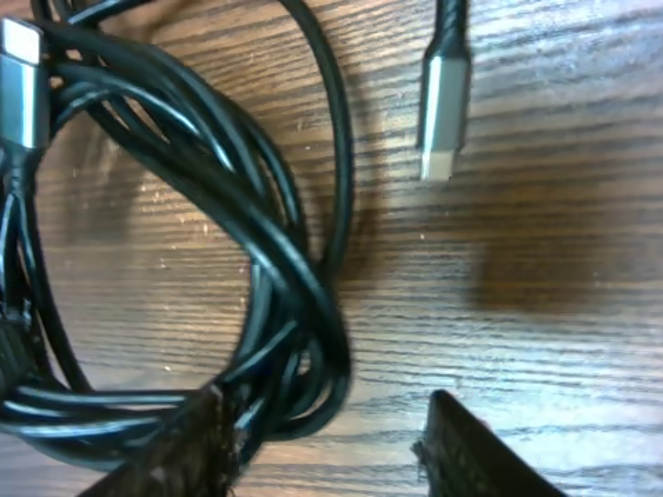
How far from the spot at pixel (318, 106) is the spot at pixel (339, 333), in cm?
Approximately 6.1 cm.
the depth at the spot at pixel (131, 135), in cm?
Approximately 12.3 cm.
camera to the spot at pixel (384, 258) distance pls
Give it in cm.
Approximately 12.6 cm.
